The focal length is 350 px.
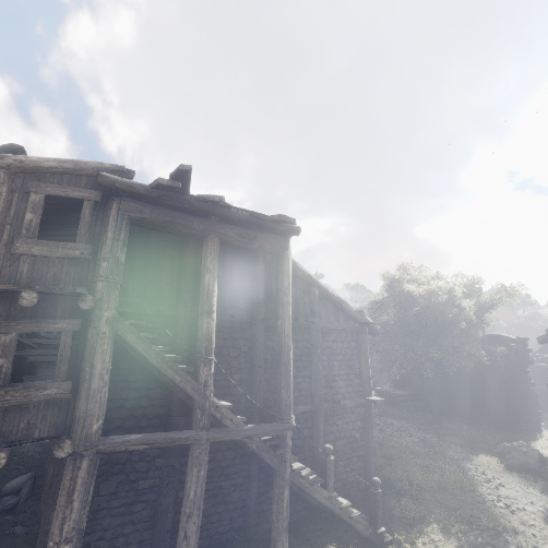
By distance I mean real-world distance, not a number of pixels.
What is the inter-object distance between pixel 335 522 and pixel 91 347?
32.3 ft

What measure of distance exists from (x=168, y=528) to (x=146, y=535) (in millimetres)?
530

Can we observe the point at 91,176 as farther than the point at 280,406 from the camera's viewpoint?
No

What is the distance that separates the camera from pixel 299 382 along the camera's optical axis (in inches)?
482

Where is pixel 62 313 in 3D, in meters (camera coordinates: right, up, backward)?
(-4.29, -0.82, -7.43)

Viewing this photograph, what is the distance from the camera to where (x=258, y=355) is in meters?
11.5

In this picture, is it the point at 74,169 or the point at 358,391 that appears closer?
the point at 74,169

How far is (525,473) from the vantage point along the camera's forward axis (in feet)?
50.8

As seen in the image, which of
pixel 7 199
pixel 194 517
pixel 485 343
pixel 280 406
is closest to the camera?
pixel 7 199

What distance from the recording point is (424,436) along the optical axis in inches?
799

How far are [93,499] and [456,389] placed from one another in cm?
2780

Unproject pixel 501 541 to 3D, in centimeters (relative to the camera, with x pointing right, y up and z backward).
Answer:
(714, -839, -1060)

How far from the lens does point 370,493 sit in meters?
10.6

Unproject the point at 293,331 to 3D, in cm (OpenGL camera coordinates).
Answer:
(72, -206, -1250)

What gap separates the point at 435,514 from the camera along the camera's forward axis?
11.8 metres

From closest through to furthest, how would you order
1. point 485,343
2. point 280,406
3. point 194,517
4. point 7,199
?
point 7,199 < point 194,517 < point 280,406 < point 485,343

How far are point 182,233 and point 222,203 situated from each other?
1.21 meters

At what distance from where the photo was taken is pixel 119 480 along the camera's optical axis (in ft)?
30.1

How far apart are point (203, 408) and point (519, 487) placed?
1440cm

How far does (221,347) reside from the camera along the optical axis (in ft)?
36.2

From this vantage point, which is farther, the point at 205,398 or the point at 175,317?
the point at 175,317

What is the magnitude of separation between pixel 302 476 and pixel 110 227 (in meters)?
7.81

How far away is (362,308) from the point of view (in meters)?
50.8
